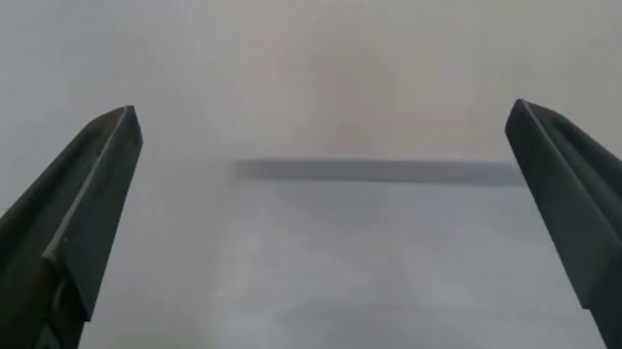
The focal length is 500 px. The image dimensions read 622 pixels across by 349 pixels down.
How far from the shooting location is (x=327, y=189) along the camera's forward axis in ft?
3.310

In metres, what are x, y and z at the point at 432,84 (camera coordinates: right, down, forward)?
(0.189, -0.141, 0.782)

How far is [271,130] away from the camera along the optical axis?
0.899 m

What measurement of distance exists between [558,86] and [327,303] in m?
0.501

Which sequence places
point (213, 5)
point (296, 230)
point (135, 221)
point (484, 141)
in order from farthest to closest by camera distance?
point (296, 230) > point (484, 141) > point (213, 5) > point (135, 221)

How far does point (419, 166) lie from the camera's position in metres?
0.913

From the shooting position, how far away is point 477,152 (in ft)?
2.865

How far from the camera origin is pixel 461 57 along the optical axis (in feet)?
2.423

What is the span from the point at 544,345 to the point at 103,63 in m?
0.729

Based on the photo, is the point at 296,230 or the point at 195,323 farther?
the point at 296,230

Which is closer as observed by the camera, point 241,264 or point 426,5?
point 426,5

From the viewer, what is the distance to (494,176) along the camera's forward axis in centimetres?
94.9

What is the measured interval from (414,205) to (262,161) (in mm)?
302

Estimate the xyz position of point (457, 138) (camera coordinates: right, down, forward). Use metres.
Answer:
(0.247, -0.062, 0.855)

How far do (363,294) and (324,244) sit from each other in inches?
4.83

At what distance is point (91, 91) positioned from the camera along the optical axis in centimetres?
51.4

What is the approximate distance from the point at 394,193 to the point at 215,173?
35.6 centimetres

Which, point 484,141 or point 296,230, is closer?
point 484,141

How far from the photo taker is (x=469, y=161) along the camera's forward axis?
89.0 cm

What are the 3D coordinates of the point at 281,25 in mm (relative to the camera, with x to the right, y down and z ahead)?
(-46, -226, 738)

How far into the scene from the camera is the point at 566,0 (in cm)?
65.4

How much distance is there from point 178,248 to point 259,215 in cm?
27.9

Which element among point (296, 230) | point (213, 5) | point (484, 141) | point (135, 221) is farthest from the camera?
point (296, 230)
